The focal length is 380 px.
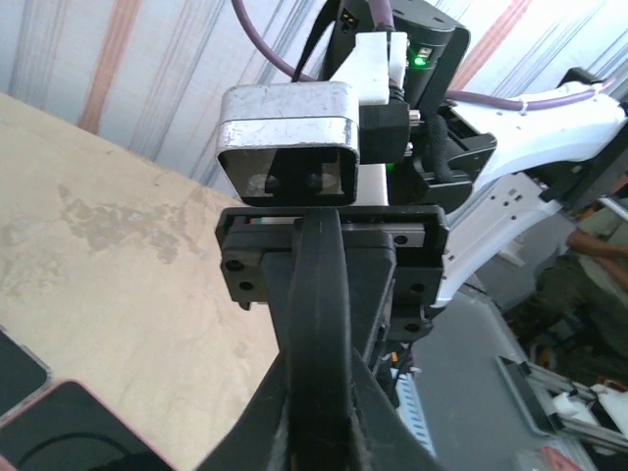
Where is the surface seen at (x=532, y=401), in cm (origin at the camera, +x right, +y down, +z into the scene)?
(44.9, 34.1, 76.4)

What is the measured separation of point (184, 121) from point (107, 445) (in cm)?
53.0

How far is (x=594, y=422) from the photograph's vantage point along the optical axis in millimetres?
870

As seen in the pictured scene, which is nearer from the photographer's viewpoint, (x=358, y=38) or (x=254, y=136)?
(x=254, y=136)

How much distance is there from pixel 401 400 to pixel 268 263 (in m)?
0.501

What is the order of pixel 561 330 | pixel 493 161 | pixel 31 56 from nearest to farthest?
pixel 493 161, pixel 31 56, pixel 561 330

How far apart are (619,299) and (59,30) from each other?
235.1cm

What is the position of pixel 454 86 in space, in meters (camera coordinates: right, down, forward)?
(0.263, -0.265, 0.690)

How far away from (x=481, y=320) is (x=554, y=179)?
0.626 metres

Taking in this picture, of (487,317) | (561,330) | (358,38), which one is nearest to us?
(358,38)

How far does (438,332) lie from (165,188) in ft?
1.928

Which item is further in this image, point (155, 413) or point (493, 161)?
point (155, 413)

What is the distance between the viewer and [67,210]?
1.551ft

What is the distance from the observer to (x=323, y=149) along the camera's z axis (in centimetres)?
10.6

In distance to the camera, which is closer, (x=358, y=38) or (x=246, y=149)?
(x=246, y=149)

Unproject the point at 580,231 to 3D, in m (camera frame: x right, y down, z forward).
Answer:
(1.514, -0.011, 2.119)

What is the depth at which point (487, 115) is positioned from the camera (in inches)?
11.54

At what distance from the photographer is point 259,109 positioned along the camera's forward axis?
0.353ft

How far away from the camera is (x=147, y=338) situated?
411mm

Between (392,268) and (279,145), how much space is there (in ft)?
0.224

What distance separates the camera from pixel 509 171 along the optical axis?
0.315 m

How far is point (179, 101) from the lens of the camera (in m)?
0.659

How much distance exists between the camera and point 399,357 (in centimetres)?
63.7
